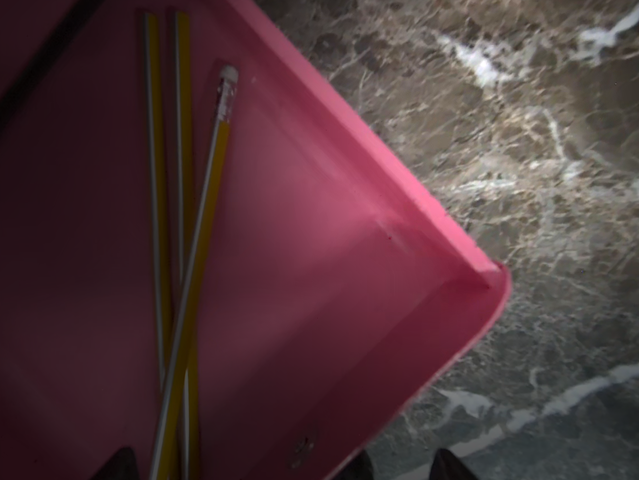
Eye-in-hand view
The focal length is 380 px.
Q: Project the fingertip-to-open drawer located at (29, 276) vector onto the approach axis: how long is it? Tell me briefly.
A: Still 7.6 centimeters.
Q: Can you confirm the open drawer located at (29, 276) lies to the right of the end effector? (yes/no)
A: No
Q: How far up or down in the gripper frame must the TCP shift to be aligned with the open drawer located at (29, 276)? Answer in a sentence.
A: Offset is 0.8 centimeters up.
